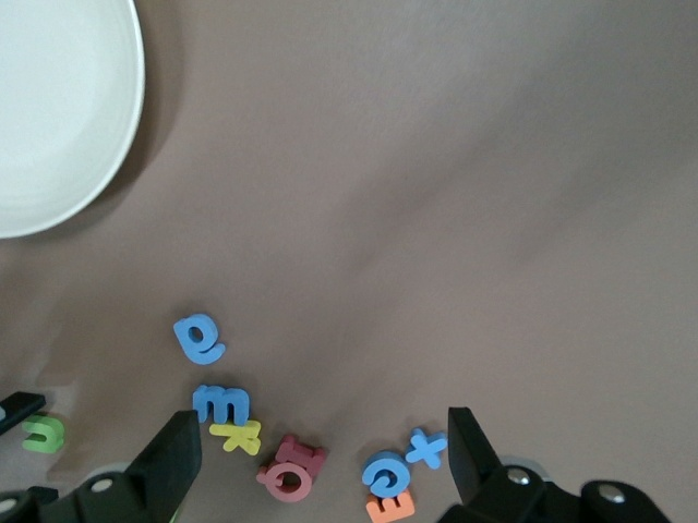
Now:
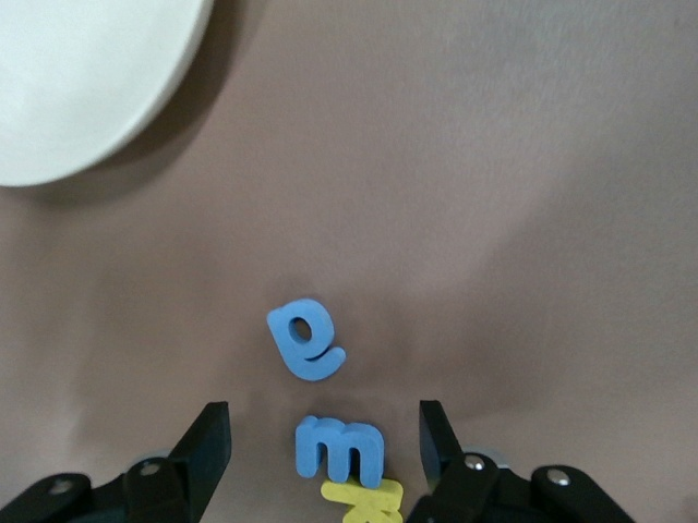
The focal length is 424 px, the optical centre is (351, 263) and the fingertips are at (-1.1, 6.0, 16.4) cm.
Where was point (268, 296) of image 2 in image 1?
[173, 313]
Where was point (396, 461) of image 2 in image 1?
[257, 409]
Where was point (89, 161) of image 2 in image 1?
[53, 224]
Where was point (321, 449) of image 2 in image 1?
[209, 405]
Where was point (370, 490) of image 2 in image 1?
[240, 427]
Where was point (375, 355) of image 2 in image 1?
[244, 348]
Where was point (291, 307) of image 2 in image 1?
[189, 320]
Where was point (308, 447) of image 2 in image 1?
[201, 404]
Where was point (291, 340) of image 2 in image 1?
[190, 341]
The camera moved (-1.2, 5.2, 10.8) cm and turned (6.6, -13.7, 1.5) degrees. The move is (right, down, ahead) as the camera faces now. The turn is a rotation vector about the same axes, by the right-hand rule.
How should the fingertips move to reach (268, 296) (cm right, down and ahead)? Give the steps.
Match in image 1: (173, 313)
Lens distortion: small
Without the rotation = (173, 313) rotated by (-6.6, 13.7, -1.5) degrees = (283, 362)
Disparity in y = 362 - 296 = 66 px
Pixels from centre = 362 - 263 = 99 px
Depth = (focal length * move down - pixels from centre * move ahead) / disparity = (424 * 5.2 - 99 * 10.8) / 66 = (2204.8 - 1069.2) / 66 = 1135.6 / 66 = 17.2 cm
Right of the camera = (x - centre x) * depth / focal length = (268 - 351) * 17.2 / 424 = -3.4 cm
Down from the camera = (y - centre y) * depth / focal length = (296 - 263) * 17.2 / 424 = 1.3 cm
Offset = (right, down, depth) - fingertips = (-3.4, 1.3, 17.2) - (-1.1, 6.0, 16.4) = (-2.3, -4.7, 0.8) cm
Between the fingers? no
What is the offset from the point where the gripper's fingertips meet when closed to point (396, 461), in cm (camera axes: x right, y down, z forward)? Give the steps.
Match in image 1: (257, 409)
Lens distortion: small, but the point shifts too little to triangulate reliably
Depth ≈ 17.4 cm
Right of the camera = (x - centre x) * depth / focal length = (396 - 351) * 17.4 / 424 = 1.8 cm
Down from the camera = (y - centre y) * depth / focal length = (461 - 263) * 17.4 / 424 = 8.1 cm
Offset = (right, down, depth) - fingertips = (1.8, 8.1, 17.4) - (-1.1, 6.0, 16.4) = (2.9, 2.1, 1.0) cm
Between the fingers? no
